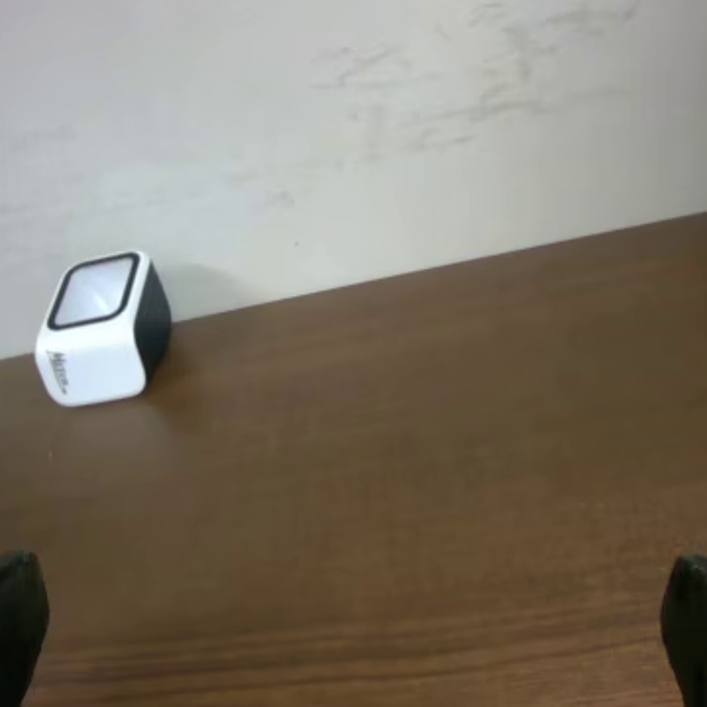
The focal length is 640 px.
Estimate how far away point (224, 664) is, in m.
0.288
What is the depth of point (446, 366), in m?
0.461
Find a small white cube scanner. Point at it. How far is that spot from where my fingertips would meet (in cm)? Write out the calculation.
Where the fingertips would meet: pixel (350, 585), depth ≈ 9.5 cm
Small white cube scanner: pixel (103, 342), depth ≈ 51.1 cm
Forward = object depth - fingertip depth = 51.1 - 9.5 = 41.6 cm
Right of the fingertips ≈ -19.9 cm
Down from the fingertips ≈ -4.2 cm
Straight-line distance = √(forward² + right² + down²) = √(41.6² + (-19.9)² + (-4.2)²) = 46.3 cm
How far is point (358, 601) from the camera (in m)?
0.301
